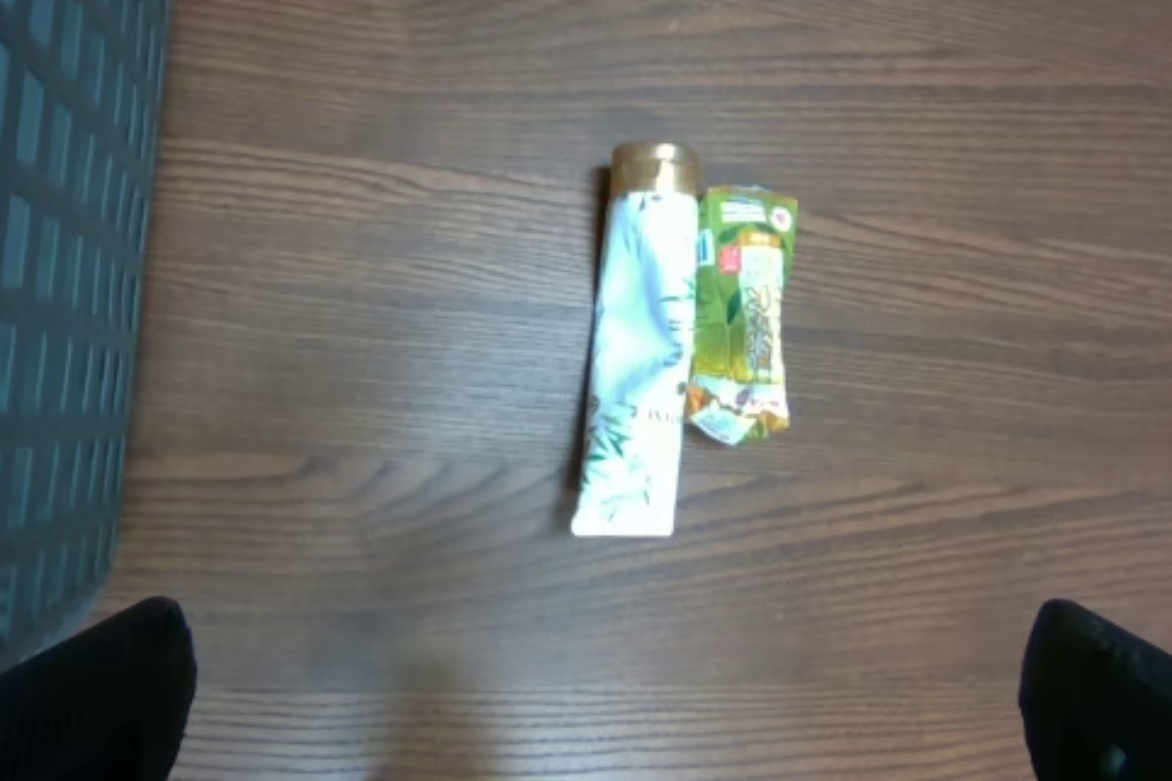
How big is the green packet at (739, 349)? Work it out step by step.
Real span: about 14.0 cm
Edge pixels: (736, 444), (746, 189)
Apparent span = sqrt((746 - 736)^2 + (444 - 189)^2) = 255 px
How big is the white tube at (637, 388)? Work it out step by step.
Real span: about 20.8 cm
Edge pixels: (621, 534), (664, 144)
Apparent span = sqrt((664 - 621)^2 + (534 - 144)^2) = 392 px
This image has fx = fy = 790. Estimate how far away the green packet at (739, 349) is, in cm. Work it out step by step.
Distance = focal length * real span / apparent span = 790 * 14.0 / 255 = 43.4 cm
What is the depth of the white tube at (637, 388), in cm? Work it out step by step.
Distance = focal length * real span / apparent span = 790 * 20.8 / 392 = 41.9 cm
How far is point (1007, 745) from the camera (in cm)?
49.1
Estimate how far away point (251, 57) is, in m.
0.422
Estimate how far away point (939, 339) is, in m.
0.500
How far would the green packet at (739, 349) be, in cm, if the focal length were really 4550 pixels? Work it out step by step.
Distance = focal length * real span / apparent span = 4550 * 14.0 / 255 = 249.8 cm
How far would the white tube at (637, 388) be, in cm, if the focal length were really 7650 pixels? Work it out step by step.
Distance = focal length * real span / apparent span = 7650 * 20.8 / 392 = 405.9 cm
